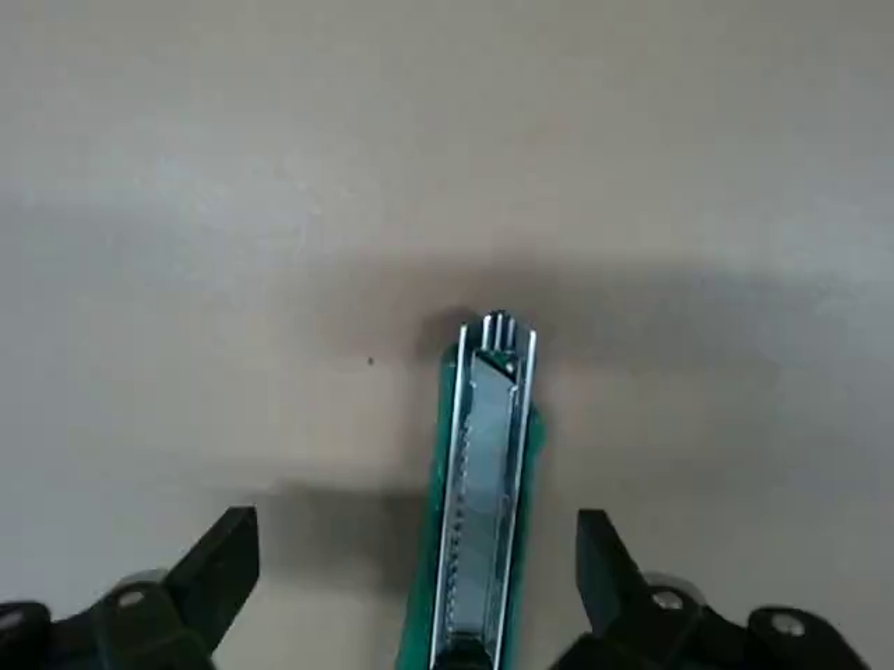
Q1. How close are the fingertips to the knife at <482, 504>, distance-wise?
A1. 1.9 cm in a straight line.

